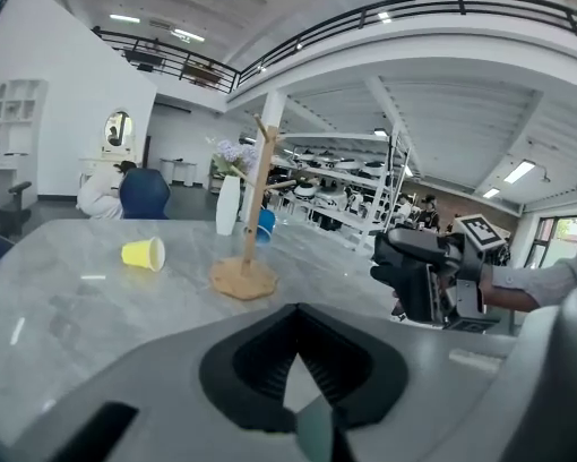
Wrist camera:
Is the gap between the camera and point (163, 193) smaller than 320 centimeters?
Yes.
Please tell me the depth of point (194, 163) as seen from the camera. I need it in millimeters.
About 4770 millimeters.
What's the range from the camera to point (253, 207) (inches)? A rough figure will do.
About 14 inches.
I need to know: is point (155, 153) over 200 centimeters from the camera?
Yes.
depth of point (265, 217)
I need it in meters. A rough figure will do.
About 0.42 meters.
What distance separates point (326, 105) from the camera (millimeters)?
About 3000 millimeters.
